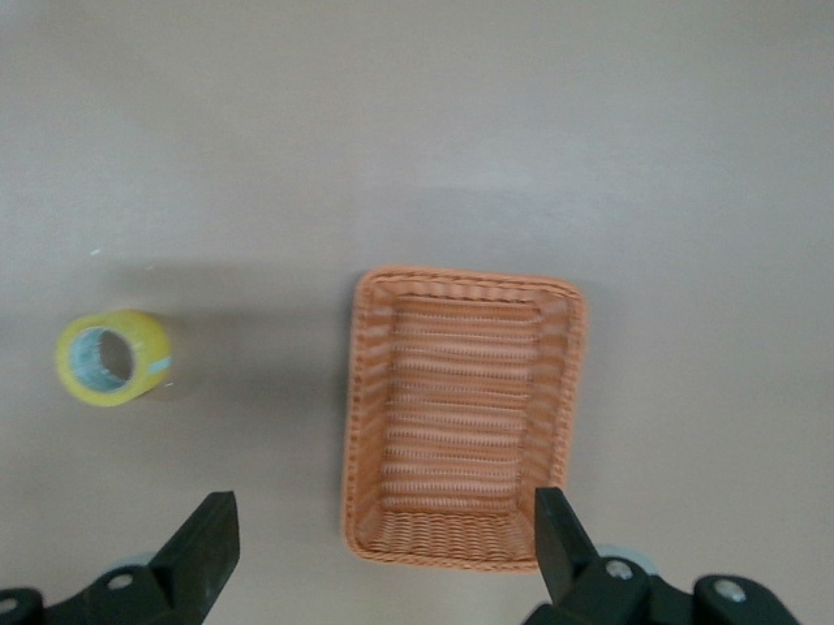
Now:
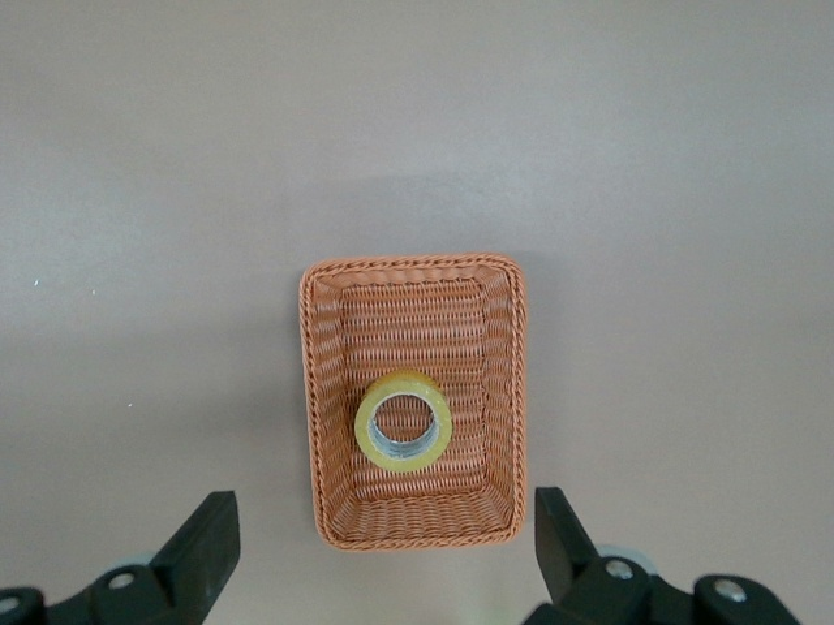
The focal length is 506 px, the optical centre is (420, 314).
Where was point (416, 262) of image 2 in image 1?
[479, 279]
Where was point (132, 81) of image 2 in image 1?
[216, 64]
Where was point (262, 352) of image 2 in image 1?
[308, 349]
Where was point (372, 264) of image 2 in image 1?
[434, 276]
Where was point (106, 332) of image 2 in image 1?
[155, 310]
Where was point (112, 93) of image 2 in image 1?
[195, 74]
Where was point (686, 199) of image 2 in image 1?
[757, 248]
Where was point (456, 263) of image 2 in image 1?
[519, 285]
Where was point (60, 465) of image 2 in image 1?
[92, 436]
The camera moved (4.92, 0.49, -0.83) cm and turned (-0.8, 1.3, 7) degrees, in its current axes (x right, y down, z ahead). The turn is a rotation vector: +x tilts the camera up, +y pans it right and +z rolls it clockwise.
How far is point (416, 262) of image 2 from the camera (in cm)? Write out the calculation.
Same point in image 1: (479, 279)
Lens distortion: small
Without the rotation = (479, 279) rotated by (0.8, -1.3, -7) degrees = (462, 266)
Shift in x = 462 - 416 = 46 px
Pixels from centre = 462 - 420 = 42 px
Depth = (focal length · move right - pixels from centre · move ahead) / shift = (506 · 4.92 - 42 · (-0.83)) / 46 = (2489.52 - (-34.86)) / 46 = 2524.38 / 46 = 54.9 cm
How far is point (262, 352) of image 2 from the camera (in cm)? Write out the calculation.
Same point in image 1: (308, 349)
Lens distortion: small
Without the rotation = (308, 349) rotated by (0.8, -1.3, -7) degrees = (301, 356)
Shift in x = 301 - 262 = 39 px
Pixels from centre = 301 - 420 = -119 px
Depth = (focal length · move right - pixels from centre · move ahead) / shift = (506 · 4.92 - (-119) · (-0.83)) / 39 = (2489.52 - 98.77) / 39 = 2390.75 / 39 = 61.3 cm
